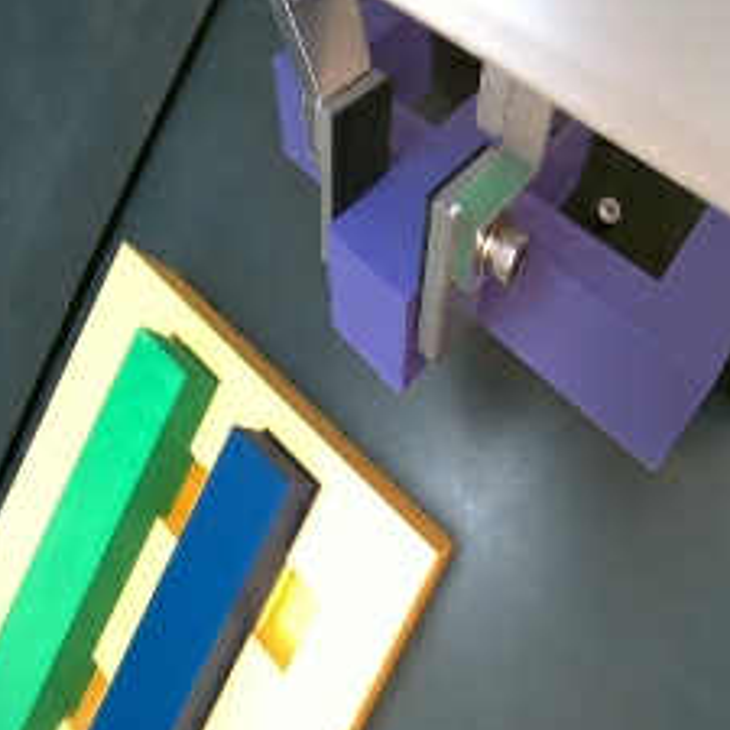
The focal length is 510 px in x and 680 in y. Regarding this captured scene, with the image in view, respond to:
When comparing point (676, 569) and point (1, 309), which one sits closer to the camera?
point (676, 569)

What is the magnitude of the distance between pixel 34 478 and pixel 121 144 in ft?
0.605

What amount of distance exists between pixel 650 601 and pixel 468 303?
17.7 cm

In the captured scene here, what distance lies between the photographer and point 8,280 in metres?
0.357

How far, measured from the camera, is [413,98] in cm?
24.6

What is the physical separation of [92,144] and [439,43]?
0.245 m

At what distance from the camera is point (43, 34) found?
33.6 cm

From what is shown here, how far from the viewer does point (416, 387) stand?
0.294m

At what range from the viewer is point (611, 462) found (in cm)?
25.6

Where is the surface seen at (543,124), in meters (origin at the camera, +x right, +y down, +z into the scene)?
(0.037, -0.037, 0.105)

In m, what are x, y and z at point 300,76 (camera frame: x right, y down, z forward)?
(-0.018, -0.059, 0.140)

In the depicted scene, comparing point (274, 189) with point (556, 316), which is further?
point (274, 189)

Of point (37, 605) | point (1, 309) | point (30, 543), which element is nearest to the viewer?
point (37, 605)

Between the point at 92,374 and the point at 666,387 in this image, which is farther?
the point at 92,374

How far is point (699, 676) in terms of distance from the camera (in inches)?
9.14

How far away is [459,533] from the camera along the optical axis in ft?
0.902

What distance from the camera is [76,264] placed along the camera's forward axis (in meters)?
0.372

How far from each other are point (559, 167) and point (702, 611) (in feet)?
0.568

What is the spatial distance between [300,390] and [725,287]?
0.228m

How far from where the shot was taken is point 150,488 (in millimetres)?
259

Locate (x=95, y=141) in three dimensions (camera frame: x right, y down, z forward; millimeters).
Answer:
(-191, -119, 361)

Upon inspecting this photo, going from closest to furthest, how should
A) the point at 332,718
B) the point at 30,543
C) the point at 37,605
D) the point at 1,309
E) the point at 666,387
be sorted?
the point at 666,387
the point at 332,718
the point at 37,605
the point at 30,543
the point at 1,309
